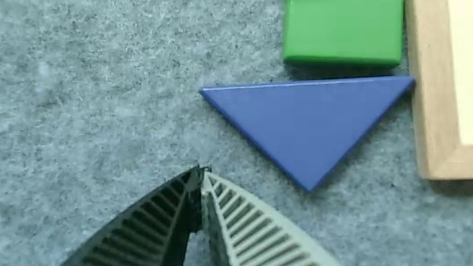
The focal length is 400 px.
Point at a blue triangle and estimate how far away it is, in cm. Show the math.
Location: (306, 123)
Edge pixels: (307, 81), (313, 189)
Size in the image = sqrt((313 - 307)^2 + (189 - 81)^2) = 108 px
Real size ≈ 3.1 cm
Depth = focal length * real size / size in the image = 400 * 3.1 / 108 = 11.5 cm
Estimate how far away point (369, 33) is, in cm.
11.7
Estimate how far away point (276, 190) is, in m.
0.125
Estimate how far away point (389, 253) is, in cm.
12.1
